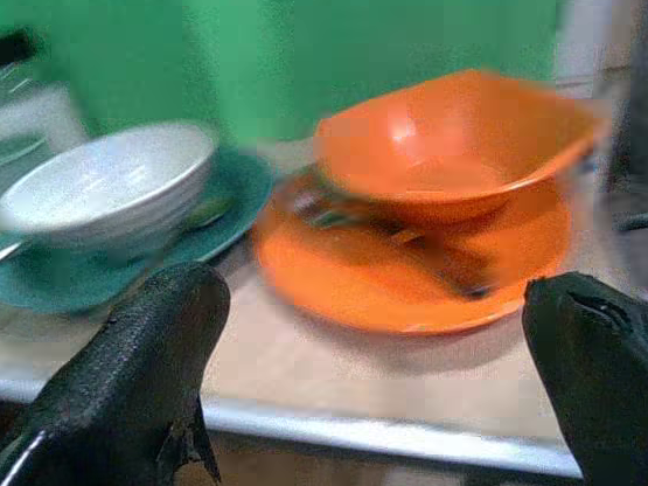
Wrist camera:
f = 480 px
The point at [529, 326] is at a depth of 97 millimeters.
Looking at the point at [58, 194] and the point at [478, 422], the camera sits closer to the point at [478, 422].
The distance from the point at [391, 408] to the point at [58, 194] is 300 millimeters.
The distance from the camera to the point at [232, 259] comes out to 351 millimeters.
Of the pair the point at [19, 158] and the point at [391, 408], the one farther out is the point at [19, 158].
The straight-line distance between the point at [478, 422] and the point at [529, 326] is 148 millimeters.
